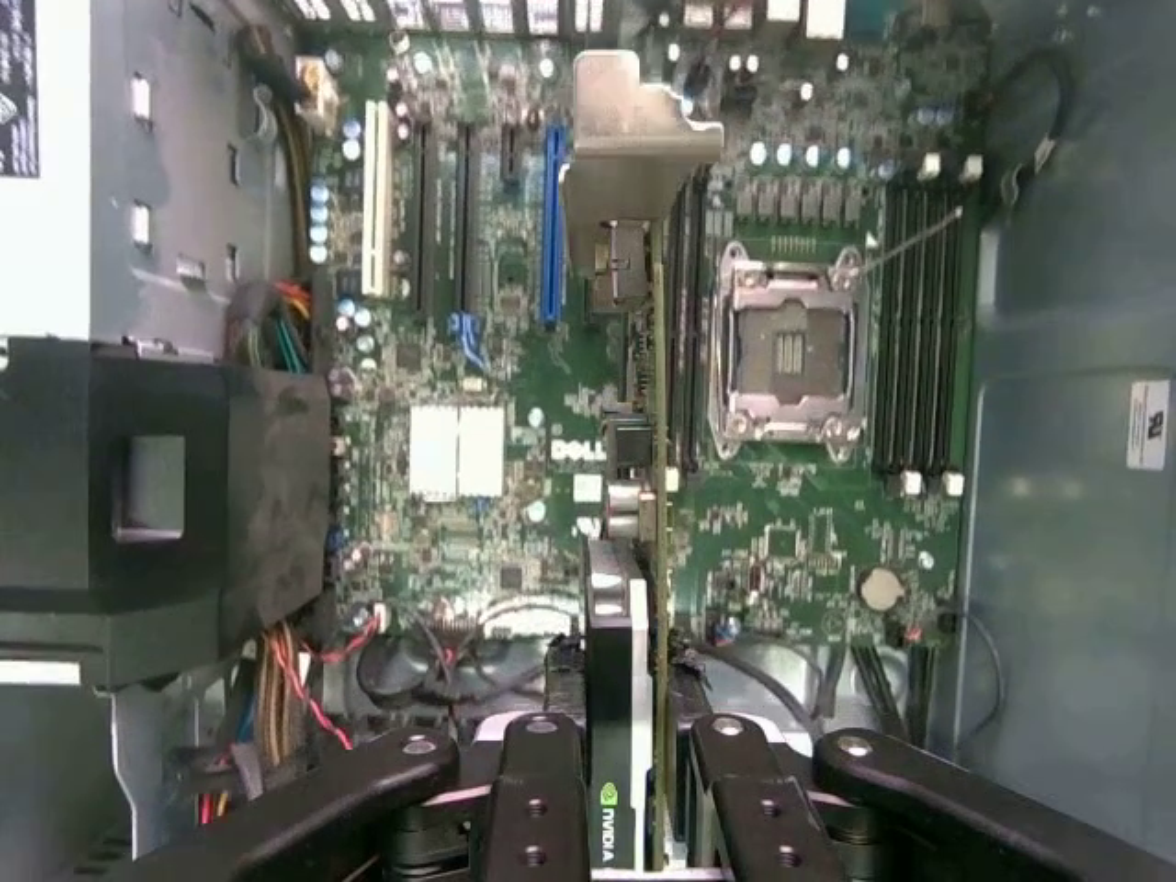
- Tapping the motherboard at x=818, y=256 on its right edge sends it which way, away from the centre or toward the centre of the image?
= toward the centre
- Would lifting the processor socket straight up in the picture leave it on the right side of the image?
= yes
